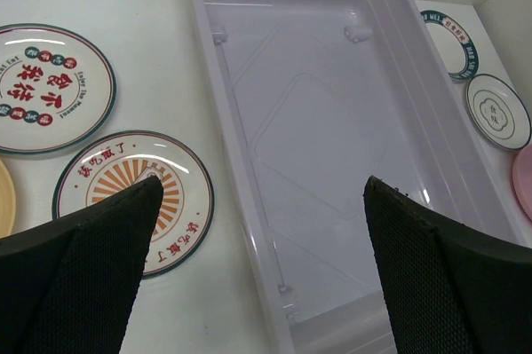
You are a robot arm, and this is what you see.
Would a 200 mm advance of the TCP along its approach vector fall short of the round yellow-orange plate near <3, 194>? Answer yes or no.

No

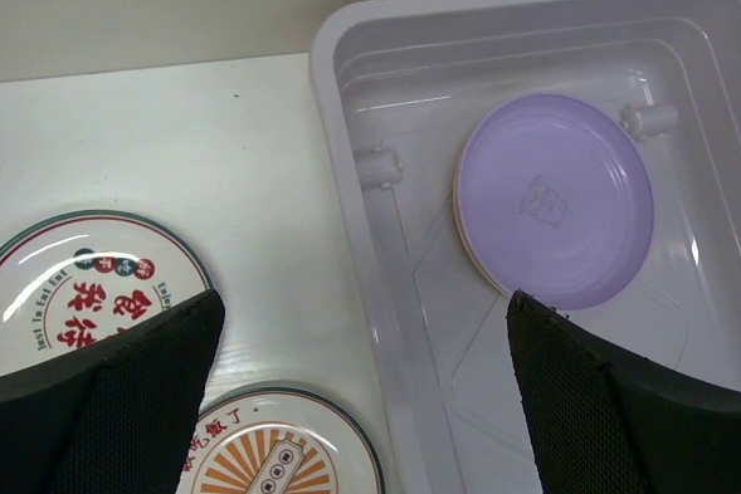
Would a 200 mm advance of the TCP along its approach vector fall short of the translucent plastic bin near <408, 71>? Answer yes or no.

Yes

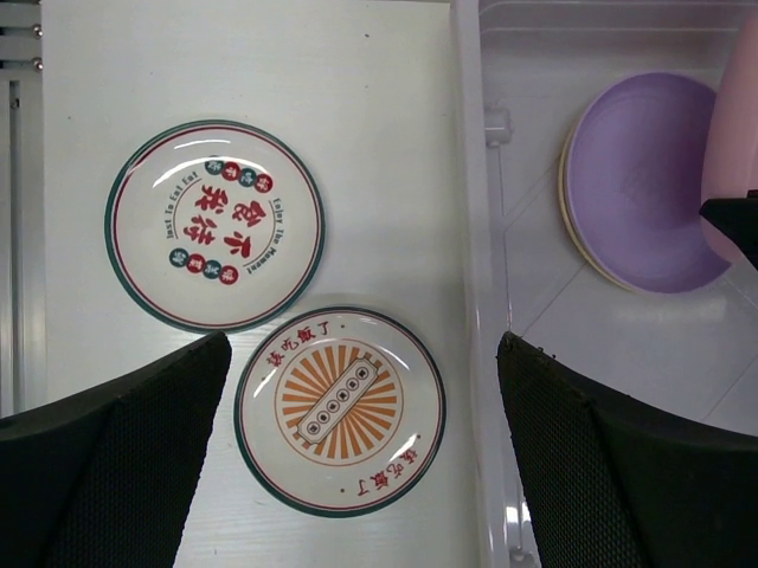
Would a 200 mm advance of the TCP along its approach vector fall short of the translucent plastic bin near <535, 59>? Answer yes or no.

Yes

